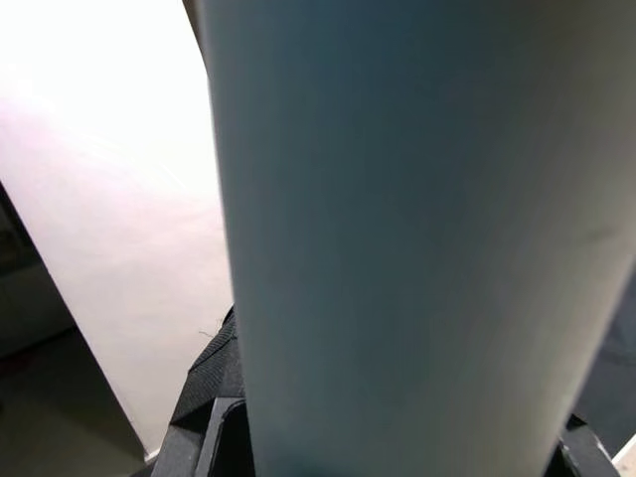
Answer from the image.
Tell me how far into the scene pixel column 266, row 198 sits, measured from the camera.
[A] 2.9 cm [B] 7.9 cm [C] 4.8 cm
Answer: C
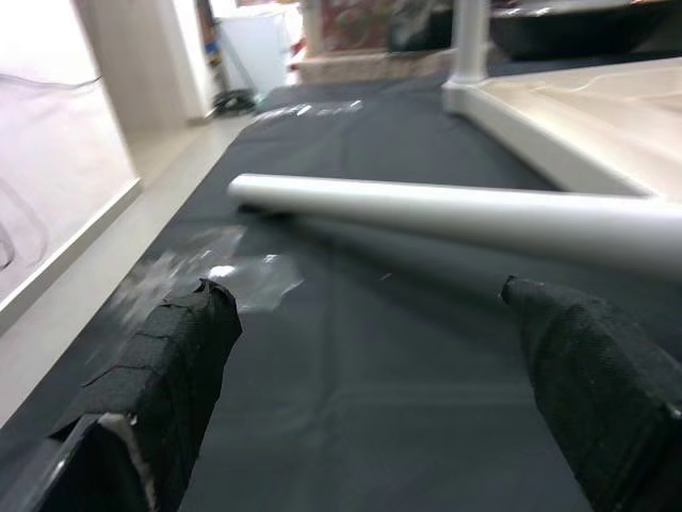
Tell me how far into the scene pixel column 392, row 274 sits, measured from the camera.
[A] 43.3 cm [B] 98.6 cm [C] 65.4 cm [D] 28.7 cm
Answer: D
